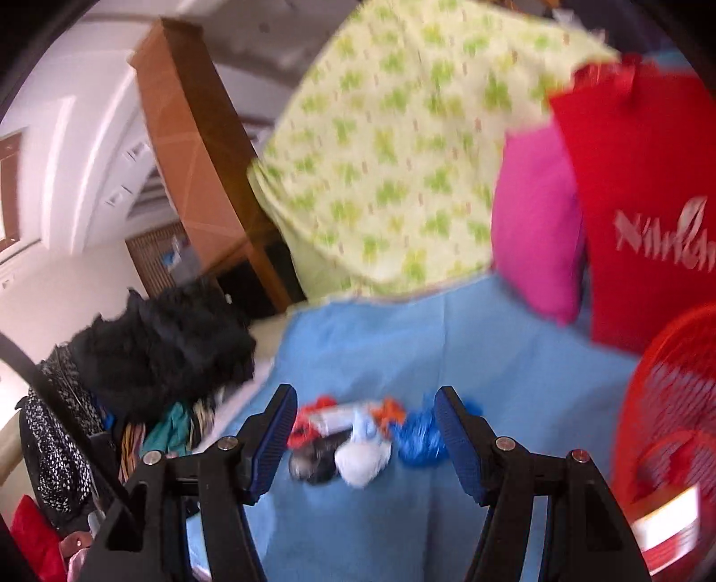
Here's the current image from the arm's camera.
**Question:** Depth of point (564, 288) from the viewer, in cm?
**Answer:** 36.2 cm

**Question:** Between point (550, 314) and point (139, 408), how far is it, in cm?
**Answer:** 98.6 cm

**Question:** So how much further back is point (550, 238) than point (325, 536), then, in cm?
**Answer:** 11.2 cm

**Question:** How much larger is the depth of point (139, 408) than that of point (550, 314), in cm?
**Answer:** 15.1 cm

**Question:** depth from camera for point (372, 100)
Report lengths in cm.
**Answer:** 84.6 cm

**Question:** Say the depth of point (344, 222). Report lengths in cm.
**Answer:** 106.0 cm

**Question:** What is the distance between point (564, 288) and point (325, 536), measured point to point, in cm?
**Answer:** 49.3 cm

